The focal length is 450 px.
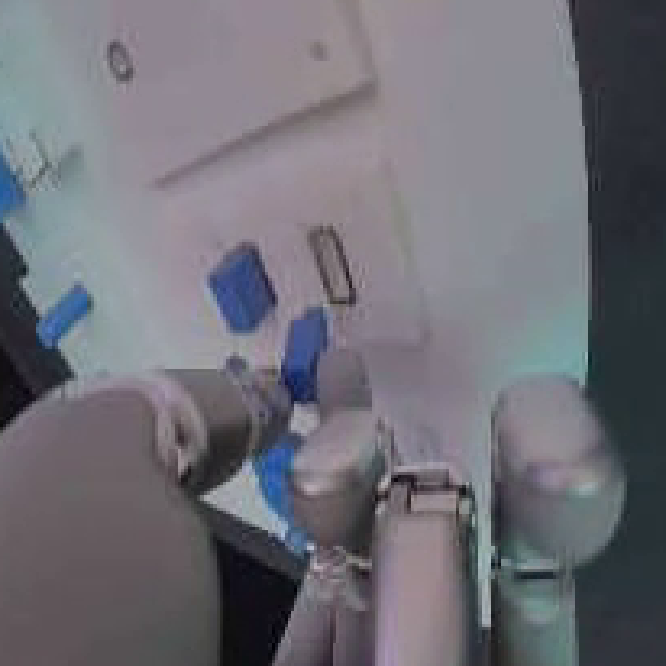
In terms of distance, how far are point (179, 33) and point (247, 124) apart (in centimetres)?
3.3

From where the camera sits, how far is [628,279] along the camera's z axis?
0.106 metres

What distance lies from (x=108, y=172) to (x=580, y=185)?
0.621 ft

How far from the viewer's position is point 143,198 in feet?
0.612

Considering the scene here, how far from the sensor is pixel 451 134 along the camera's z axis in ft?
0.371

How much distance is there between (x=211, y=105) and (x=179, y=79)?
0.014 metres

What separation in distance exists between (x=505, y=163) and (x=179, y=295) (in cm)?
15.7

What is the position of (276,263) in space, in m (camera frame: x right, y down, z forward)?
(-0.020, -0.020, 0.159)

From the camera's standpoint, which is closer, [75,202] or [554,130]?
[554,130]

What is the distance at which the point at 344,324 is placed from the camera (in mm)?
158

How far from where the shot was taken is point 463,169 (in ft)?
0.381

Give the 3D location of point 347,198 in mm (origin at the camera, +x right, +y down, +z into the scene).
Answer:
(5, -32, 132)

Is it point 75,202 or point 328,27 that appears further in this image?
point 75,202

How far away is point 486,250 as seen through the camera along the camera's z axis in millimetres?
124

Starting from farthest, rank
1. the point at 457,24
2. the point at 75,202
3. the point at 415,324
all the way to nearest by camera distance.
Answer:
the point at 75,202, the point at 415,324, the point at 457,24

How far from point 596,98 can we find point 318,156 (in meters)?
0.078

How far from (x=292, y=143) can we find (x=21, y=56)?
0.140m

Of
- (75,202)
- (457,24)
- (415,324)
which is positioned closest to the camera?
(457,24)

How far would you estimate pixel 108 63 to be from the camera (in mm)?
146

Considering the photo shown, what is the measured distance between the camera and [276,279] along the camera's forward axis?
0.164 m

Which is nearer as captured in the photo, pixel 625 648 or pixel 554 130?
pixel 554 130

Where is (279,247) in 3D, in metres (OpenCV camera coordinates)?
(-0.018, -0.024, 0.155)

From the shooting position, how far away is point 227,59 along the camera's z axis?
0.124 metres
